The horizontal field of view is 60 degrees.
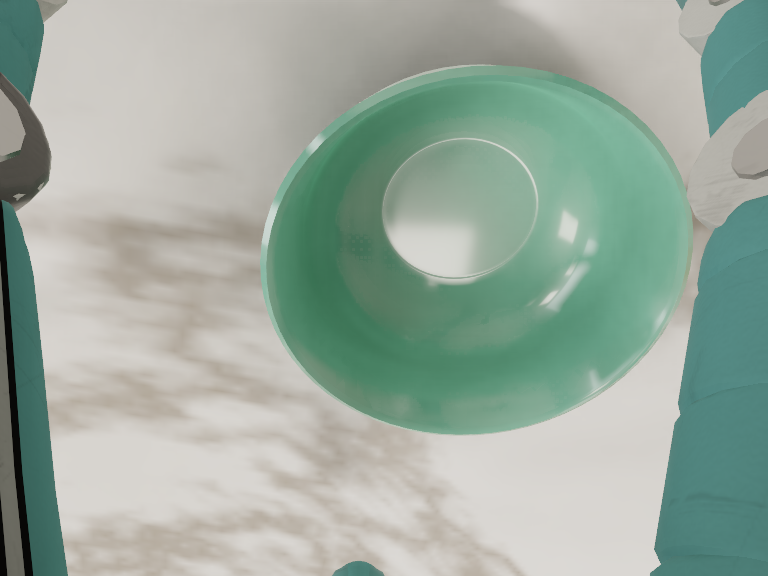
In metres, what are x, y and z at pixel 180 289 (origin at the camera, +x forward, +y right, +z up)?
(0.190, -0.058, 0.000)

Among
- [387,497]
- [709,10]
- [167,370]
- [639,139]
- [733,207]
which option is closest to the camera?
[733,207]

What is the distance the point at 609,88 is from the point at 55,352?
0.566 ft

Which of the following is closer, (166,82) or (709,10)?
(709,10)

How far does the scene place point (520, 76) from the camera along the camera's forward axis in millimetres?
117

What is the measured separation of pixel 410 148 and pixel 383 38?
25mm

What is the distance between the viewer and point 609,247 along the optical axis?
0.16 metres

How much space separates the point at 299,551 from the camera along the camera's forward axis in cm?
25.4

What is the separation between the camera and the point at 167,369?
0.21m

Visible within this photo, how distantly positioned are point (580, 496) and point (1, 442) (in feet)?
0.73

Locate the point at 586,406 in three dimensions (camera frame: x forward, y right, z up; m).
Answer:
(0.214, 0.065, -0.038)

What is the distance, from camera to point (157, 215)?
17.7 cm

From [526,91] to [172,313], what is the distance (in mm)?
117

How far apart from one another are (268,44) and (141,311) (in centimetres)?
8.7

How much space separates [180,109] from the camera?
0.16 meters

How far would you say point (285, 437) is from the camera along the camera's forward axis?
22.2 cm

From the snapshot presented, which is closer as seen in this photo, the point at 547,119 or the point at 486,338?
the point at 547,119

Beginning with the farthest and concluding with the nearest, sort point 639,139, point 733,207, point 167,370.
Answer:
1. point 167,370
2. point 639,139
3. point 733,207

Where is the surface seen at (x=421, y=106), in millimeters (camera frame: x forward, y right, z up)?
(149, 8, 40)

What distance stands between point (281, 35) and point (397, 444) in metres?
0.13

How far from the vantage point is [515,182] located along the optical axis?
0.17m

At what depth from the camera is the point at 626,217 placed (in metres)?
0.15

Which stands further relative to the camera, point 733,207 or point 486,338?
point 486,338
